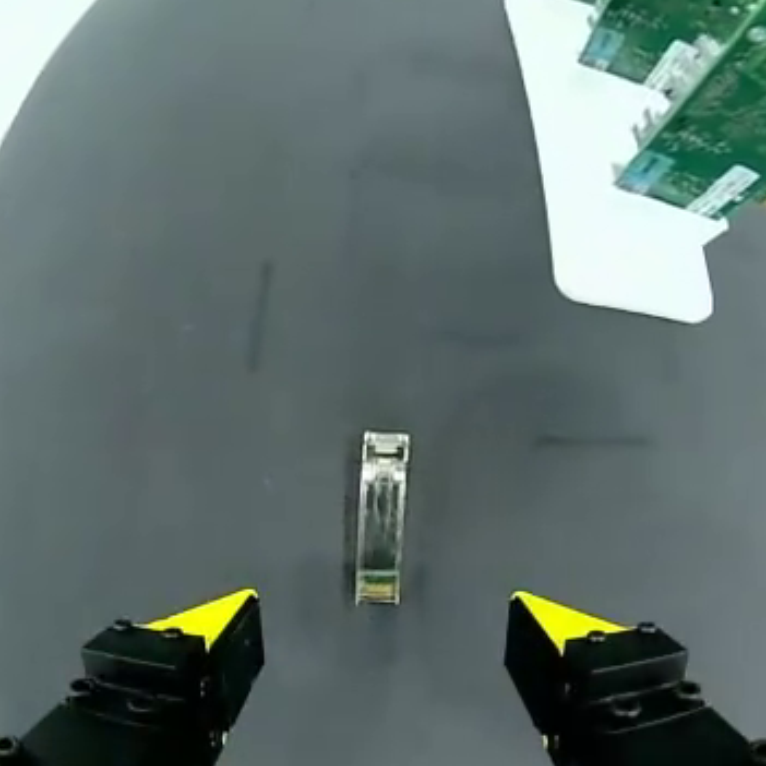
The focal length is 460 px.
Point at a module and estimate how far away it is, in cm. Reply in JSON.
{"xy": [380, 516], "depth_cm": 15.0}
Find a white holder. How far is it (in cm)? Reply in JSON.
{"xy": [636, 247], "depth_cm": 16.7}
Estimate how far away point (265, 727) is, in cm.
13.9
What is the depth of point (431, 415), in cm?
15.7
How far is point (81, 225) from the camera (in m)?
0.154
